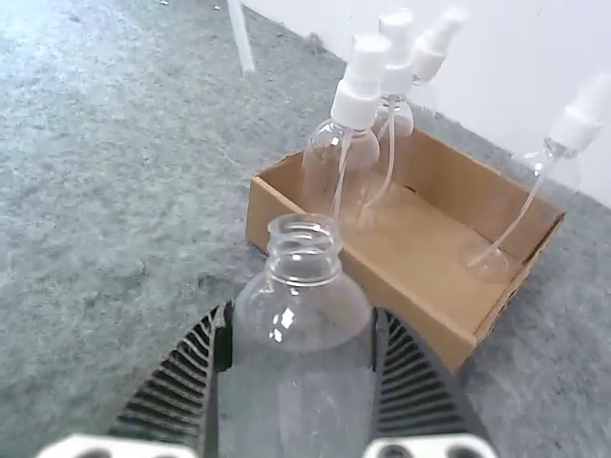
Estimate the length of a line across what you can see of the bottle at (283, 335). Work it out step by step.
Actual size ≈ 3.9 cm
Opposite edges: (233, 335), (370, 335)
Apparent size = 370 - 233 = 137 px
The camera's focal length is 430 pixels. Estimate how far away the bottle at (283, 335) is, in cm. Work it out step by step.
Depth = focal length * actual size / apparent size = 430 * 3.9 / 137 = 12.2 cm
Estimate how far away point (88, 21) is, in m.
0.486
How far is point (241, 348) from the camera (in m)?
0.122
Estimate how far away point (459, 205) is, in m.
0.343
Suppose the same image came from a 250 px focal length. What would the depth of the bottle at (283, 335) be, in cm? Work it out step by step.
Depth = focal length * actual size / apparent size = 250 * 3.9 / 137 = 7.1 cm
